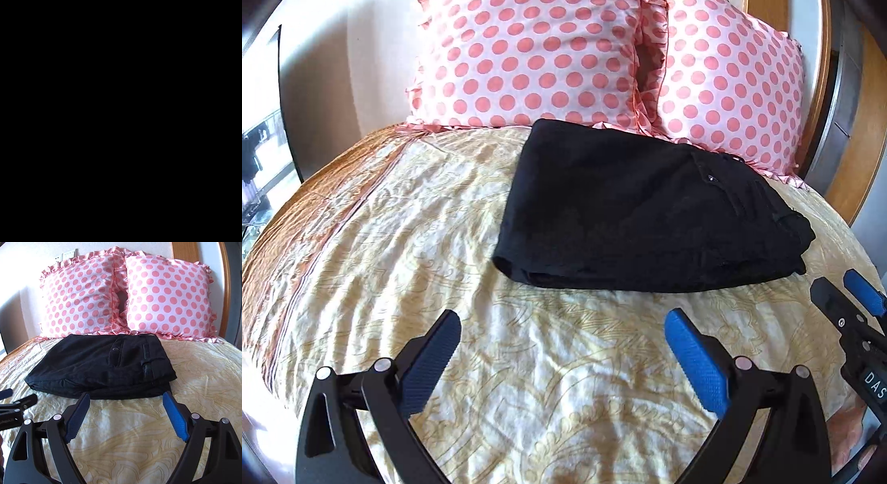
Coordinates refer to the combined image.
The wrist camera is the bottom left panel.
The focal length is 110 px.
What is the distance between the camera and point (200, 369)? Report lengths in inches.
9.2 inches

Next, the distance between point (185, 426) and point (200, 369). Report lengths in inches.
9.1 inches

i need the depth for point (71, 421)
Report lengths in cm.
7.1 centimeters

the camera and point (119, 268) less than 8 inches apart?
nope

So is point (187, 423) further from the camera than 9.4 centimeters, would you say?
nope

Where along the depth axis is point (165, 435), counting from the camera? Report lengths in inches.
4.8 inches

